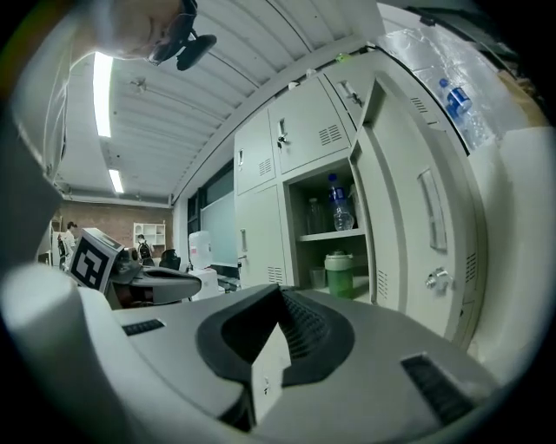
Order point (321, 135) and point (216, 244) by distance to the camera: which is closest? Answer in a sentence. Between point (321, 135) and point (216, 244), the one that comes first in depth is point (321, 135).
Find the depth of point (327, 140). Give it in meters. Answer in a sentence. Judging by eye, point (327, 140) is 0.369 m from the camera.
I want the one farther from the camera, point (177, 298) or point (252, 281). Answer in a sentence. Between point (177, 298) and point (252, 281), the more distant from the lens is point (252, 281).
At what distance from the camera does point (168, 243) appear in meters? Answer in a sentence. The image puts point (168, 243) at a depth of 3.275 m.
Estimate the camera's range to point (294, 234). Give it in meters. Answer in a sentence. Point (294, 234) lies at roughly 0.474 m from the camera.
